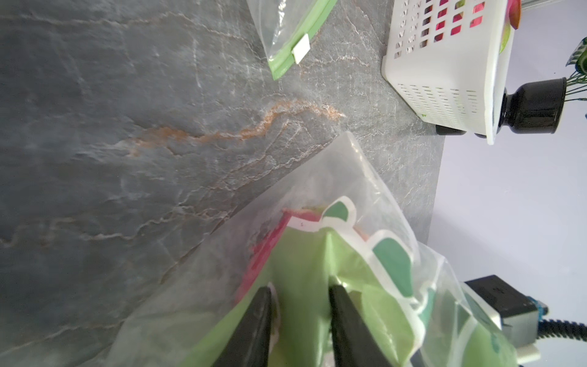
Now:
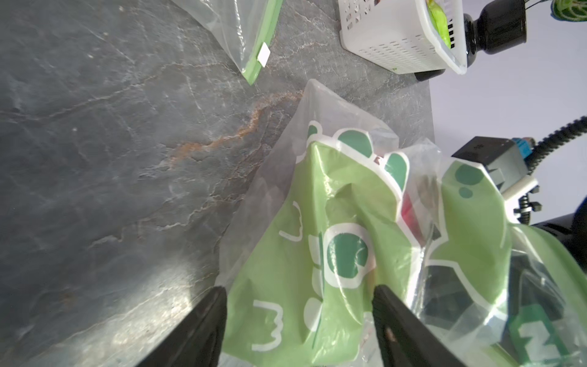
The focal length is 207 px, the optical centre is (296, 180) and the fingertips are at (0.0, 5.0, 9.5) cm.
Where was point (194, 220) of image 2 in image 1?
[145, 235]
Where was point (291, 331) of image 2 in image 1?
out of view
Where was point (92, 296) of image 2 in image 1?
out of view
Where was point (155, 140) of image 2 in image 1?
[119, 109]
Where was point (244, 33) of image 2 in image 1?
[286, 13]
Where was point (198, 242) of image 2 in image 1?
[142, 265]
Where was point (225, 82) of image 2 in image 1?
[243, 65]
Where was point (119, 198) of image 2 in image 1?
[29, 179]
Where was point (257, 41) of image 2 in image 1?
[299, 29]
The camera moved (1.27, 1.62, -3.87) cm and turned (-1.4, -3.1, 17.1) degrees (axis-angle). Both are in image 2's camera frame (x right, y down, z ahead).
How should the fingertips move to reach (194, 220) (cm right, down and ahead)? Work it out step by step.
Match in image 1: (145, 235)
Lens distortion: small
Corrected for the turn = (145, 235) rotated by (1.4, 3.1, -17.1) degrees = (183, 266)
Shift in y = 266 − 220 = 46 px
Pixels from centre = 266 − 180 = 86 px
Depth = (focal length × move down − pixels from centre × move ahead) / shift = (207 × 1.62 − 86 × (-3.87)) / 46 = (335.34 − (-332.82)) / 46 = 668.16 / 46 = 14.5 cm
Right of the camera ≈ -7.2 cm
Down from the camera ≈ 2.6 cm
From the fingertips = (right, down, depth) − fingertips = (-7.2, 2.6, 14.5) − (0.0, 5.0, 9.5) = (-7.2, -2.4, 5.0) cm
Between the fingers? no
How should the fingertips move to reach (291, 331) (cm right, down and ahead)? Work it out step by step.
Match in image 1: out of view, so can't triangulate
Depth by eye ≈ 10.6 cm
Right of the camera ≈ -0.2 cm
Down from the camera ≈ 7.2 cm
From the fingertips = (right, down, depth) − fingertips = (-0.2, 7.2, 10.6) − (0.0, 5.0, 9.5) = (-0.2, 2.2, 1.1) cm
Between the fingers? no
